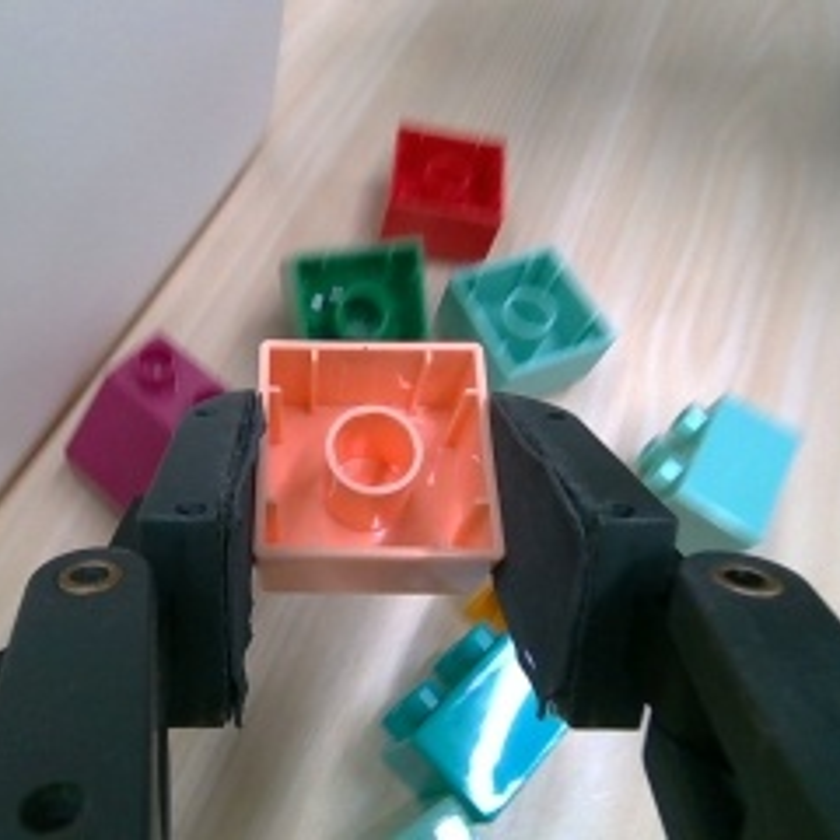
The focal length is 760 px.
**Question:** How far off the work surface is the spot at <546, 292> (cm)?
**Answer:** roughly 1.7 cm

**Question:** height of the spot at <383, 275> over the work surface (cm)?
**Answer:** roughly 2.8 cm

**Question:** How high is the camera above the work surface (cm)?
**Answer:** roughly 17.2 cm

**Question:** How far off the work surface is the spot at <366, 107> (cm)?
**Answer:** roughly 0.0 cm

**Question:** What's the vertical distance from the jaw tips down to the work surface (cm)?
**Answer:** roughly 7.0 cm

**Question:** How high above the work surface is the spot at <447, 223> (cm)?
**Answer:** roughly 1.9 cm

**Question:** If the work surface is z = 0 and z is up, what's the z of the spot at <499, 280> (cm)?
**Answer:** roughly 2.0 cm

